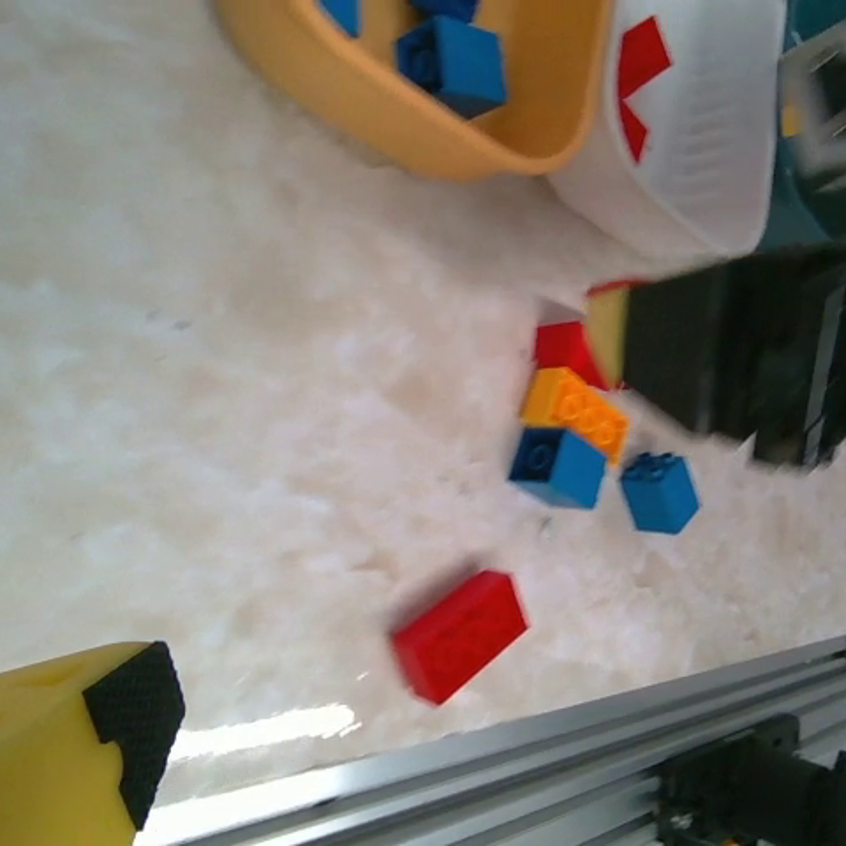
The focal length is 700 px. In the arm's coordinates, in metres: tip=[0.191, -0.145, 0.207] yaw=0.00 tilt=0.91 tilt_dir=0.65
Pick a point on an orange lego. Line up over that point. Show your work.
Orange lego: at (561, 400)
Where the gripper would land: (101, 545)
Offset right in the picture ≈ 0.209 m
Offset up in the picture ≈ 0.061 m
Picture right, in the arm's axes = (cos(yaw), sin(yaw)) = (cos(0.00), sin(0.00)) = (1.000, 0.000)
Picture up, in the arm's axes = (-sin(yaw), cos(yaw)) = (0.000, 1.000)
Move = offset right * picture right + offset up * picture up = 0.209 * (1.000, 0.000) + 0.061 * (0.000, 1.000) = (0.209, 0.061) m
Goal = tip + move = (0.191, -0.145) + (0.209, 0.061) = (0.400, -0.084) m
Distance to move = sqrt(0.209^2 + 0.061^2) = 0.218 m
Lined up before the move (within 0.02 m)? 0.218 >= 0.02, so no
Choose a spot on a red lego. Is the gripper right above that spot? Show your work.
Red lego: at (474, 624)
Where the gripper would land: (101, 545)
Offset right in the picture ≈ 0.151 m
Offset up in the picture ≈ -0.047 m
Picture right, in the arm's axes = (cos(yaw), sin(yaw)) = (cos(0.00), sin(0.00)) = (1.000, 0.000)
Picture up, in the arm's axes = (-sin(yaw), cos(yaw)) = (0.000, 1.000)
Move = offset right * picture right + offset up * picture up = 0.151 * (1.000, 0.000) + (-0.047) * (0.000, 1.000) = (0.151, -0.047) m
Goal = tip + move = (0.191, -0.145) + (0.151, -0.047) = (0.342, -0.192) m
Distance to move = sqrt(0.151^2 + (-0.047)^2) = 0.158 m
Lined up (within 0.02 m)? 0.158 >= 0.02, so no
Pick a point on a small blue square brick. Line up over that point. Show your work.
Small blue square brick: at (658, 489)
Where the gripper would land: (101, 545)
Offset right in the picture ≈ 0.286 m
Offset up in the picture ≈ 0.013 m
Picture right, in the arm's axes = (cos(yaw), sin(yaw)) = (cos(0.00), sin(0.00)) = (1.000, 0.000)
Picture up, in the arm's axes = (-sin(yaw), cos(yaw)) = (0.000, 1.000)
Move = offset right * picture right + offset up * picture up = 0.286 * (1.000, 0.000) + 0.013 * (0.000, 1.000) = (0.286, 0.013) m
Goal = tip + move = (0.191, -0.145) + (0.286, 0.013) = (0.477, -0.132) m
Distance to move = sqrt(0.286^2 + 0.013^2) = 0.286 m
Lined up before the move (within 0.02 m)? 0.286 >= 0.02, so no
